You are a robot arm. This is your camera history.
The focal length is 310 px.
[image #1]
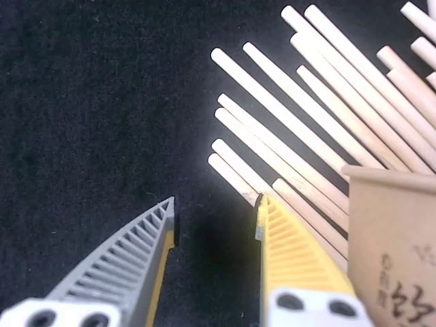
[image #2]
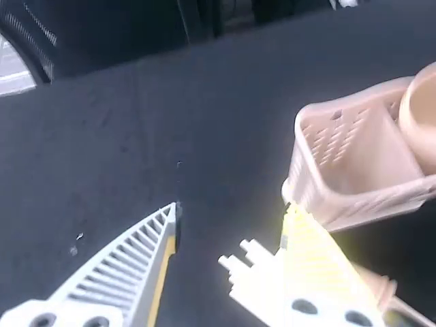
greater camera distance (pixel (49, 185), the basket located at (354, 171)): Pixel (49, 185)
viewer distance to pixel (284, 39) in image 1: 15.0 cm
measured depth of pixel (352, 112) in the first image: 13.8 cm
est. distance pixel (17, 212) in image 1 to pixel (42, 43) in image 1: 9.4 cm
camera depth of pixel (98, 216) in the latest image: 40.6 cm
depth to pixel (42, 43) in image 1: 17.5 cm
